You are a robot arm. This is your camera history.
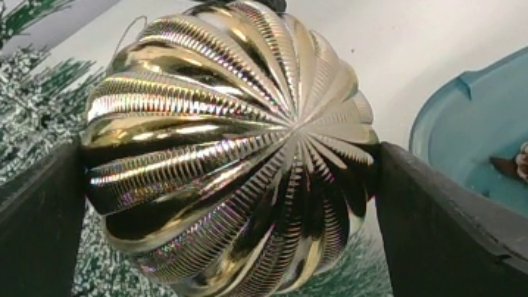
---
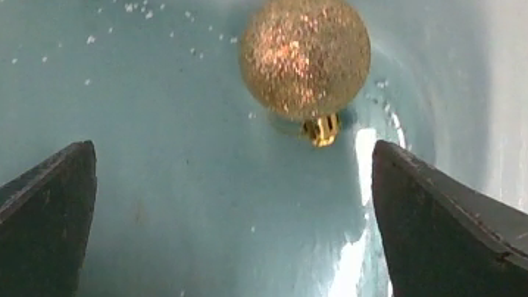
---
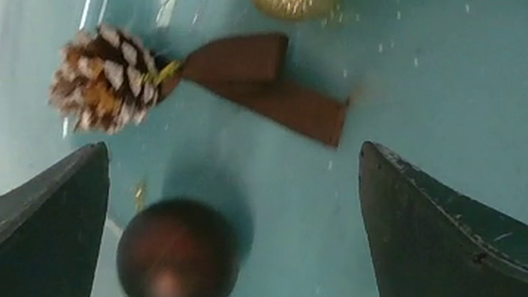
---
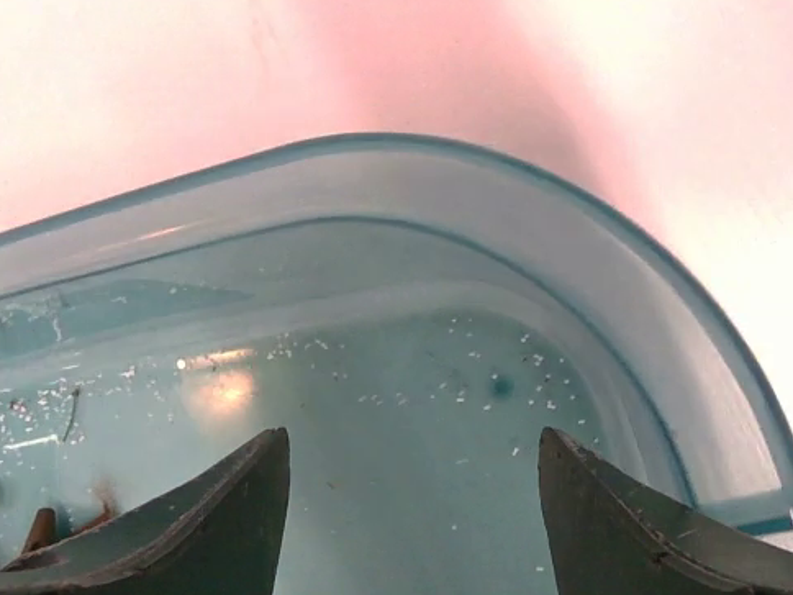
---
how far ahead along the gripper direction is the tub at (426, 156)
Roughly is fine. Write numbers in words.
three inches
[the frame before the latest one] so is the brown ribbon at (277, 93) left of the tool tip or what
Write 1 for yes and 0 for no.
0
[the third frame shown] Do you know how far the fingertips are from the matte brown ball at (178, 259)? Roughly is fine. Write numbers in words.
three inches
